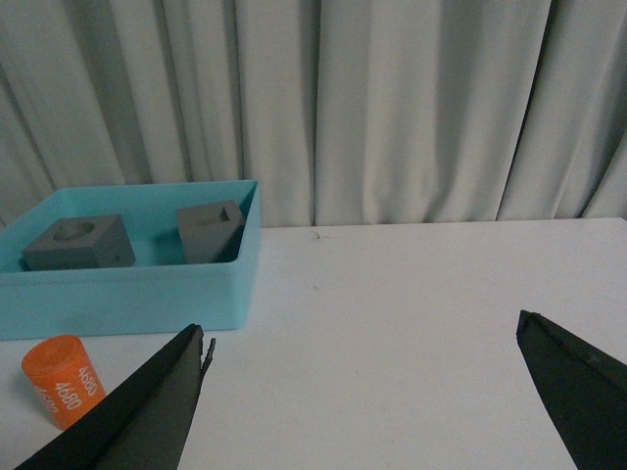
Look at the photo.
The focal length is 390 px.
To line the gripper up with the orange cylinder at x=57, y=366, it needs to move 22.5 centimeters left.
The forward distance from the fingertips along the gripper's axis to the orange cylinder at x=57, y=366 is 15.2 centimeters.
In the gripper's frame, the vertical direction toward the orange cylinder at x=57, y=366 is down.
